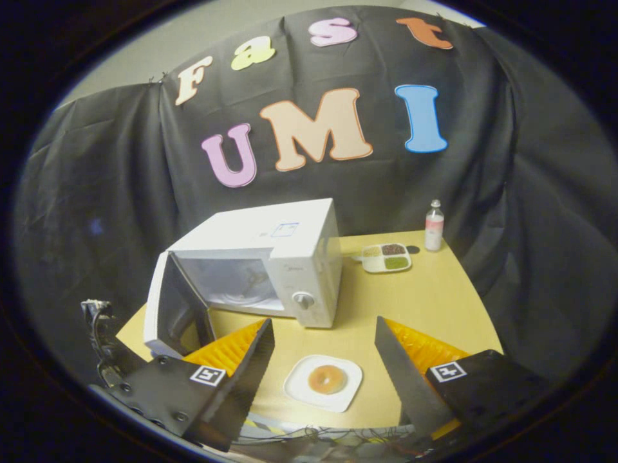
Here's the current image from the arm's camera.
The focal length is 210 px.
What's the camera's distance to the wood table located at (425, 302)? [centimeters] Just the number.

43

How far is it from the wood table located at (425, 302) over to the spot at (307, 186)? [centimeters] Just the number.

60

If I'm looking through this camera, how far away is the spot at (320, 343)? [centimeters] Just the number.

40

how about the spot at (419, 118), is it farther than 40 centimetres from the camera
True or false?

true

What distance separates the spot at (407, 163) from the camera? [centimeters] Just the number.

63

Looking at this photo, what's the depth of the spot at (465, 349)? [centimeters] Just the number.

26

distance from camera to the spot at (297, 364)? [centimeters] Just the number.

35

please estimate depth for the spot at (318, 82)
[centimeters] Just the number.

54

